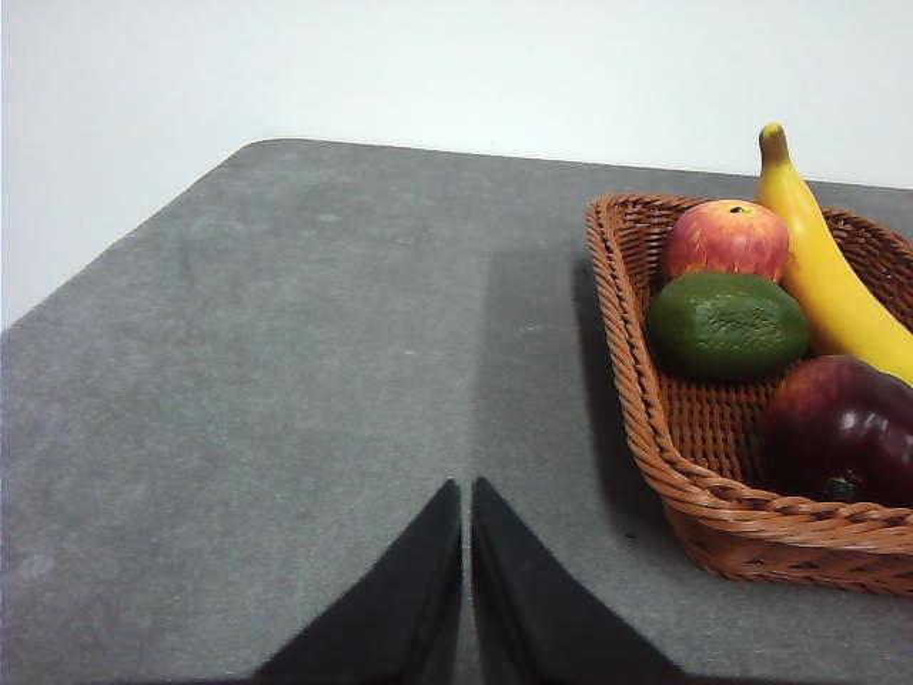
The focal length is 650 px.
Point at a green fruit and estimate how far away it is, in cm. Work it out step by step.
Pixel: (718, 327)
Edge pixels: (727, 273), (727, 380)
Size in the image = 380 - 273 = 107 px
Physical size ≈ 5.5 cm
Distance from the camera = focal length · physical size / size in the image = 650 · 5.5 / 107 = 33.4 cm
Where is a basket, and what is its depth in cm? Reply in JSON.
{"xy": [692, 431], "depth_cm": 31.3}
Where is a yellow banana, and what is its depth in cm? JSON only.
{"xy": [850, 324], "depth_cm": 34.1}
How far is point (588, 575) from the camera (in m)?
0.250
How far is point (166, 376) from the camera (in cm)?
33.7
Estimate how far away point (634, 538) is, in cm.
26.7
